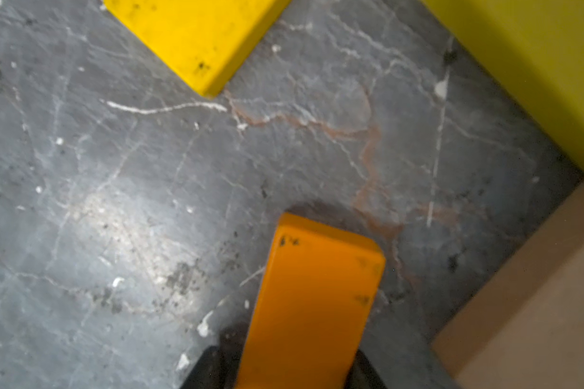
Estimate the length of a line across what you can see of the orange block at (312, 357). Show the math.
True size ≈ 2.7 cm
Edge pixels: (247, 337), (349, 369)
Size in the image = √((349 - 247)² + (369 - 337)²) = 107 px
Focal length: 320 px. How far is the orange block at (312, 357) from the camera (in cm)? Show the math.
Distance from the camera = focal length × true size / size in the image = 320 × 2.7 / 107 = 8.1 cm
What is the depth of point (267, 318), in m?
0.08
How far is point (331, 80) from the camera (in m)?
0.09
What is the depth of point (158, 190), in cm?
9.0
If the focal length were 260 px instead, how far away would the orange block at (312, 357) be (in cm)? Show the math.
Distance from the camera = focal length × true size / size in the image = 260 × 2.7 / 107 = 6.6 cm
